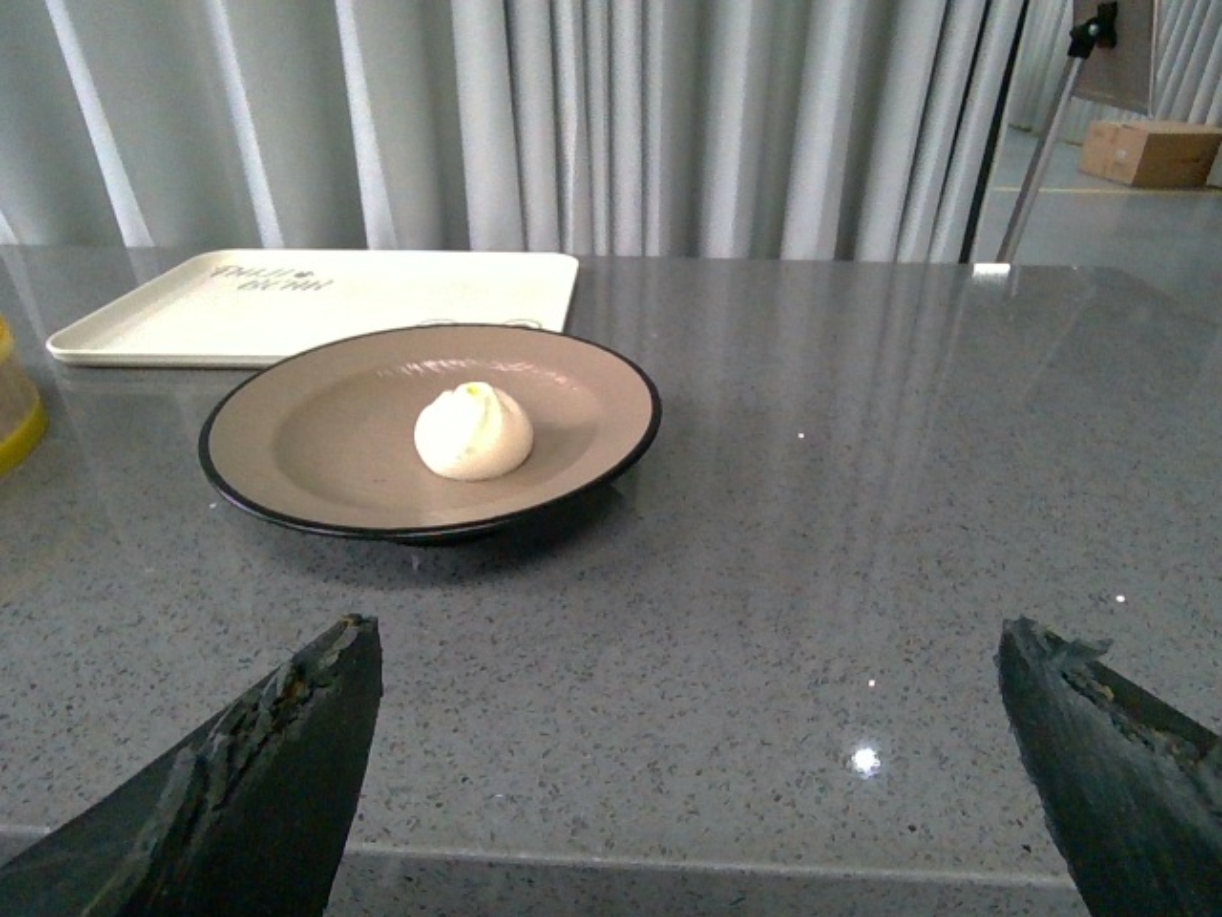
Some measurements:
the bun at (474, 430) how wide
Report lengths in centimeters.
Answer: About 5.7 cm
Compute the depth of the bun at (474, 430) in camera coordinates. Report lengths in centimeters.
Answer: About 35.8 cm
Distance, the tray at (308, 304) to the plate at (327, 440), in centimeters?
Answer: About 30.9 cm
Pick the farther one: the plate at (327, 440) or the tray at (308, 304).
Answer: The tray
